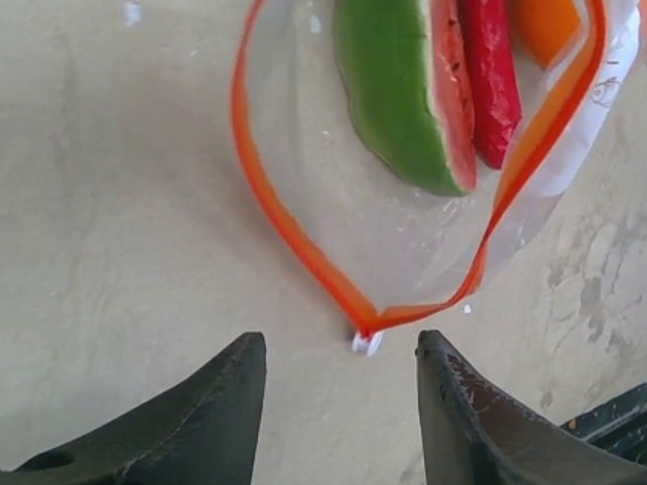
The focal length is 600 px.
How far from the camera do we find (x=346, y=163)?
0.255m

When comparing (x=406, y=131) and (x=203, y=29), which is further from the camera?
(x=406, y=131)

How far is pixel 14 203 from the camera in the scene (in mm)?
187

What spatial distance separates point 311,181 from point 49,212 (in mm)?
97

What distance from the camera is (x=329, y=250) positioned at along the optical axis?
25.6 centimetres

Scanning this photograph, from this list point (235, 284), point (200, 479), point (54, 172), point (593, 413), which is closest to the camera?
point (200, 479)

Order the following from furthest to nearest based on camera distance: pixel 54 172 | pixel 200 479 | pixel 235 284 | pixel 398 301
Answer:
1. pixel 398 301
2. pixel 235 284
3. pixel 54 172
4. pixel 200 479

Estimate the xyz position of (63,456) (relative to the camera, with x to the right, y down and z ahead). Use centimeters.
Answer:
(-3.3, 2.7, 7.8)

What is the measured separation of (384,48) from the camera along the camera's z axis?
228mm

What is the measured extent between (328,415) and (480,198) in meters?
0.134

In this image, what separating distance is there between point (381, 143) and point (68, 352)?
5.56 inches

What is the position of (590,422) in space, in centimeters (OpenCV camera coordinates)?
(19.1, 12.9, 41.1)

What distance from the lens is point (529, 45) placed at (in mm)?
285

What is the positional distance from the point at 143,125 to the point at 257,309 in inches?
3.23

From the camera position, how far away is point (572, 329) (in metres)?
0.378

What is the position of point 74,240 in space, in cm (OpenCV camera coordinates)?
(-7.9, -0.1, 19.8)

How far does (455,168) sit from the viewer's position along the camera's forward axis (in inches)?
9.94

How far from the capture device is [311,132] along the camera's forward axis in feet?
0.796

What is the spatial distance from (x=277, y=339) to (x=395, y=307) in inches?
2.54

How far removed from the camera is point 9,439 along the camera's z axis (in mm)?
196

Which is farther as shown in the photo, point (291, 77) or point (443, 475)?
point (291, 77)

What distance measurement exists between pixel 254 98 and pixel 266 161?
2.4 cm
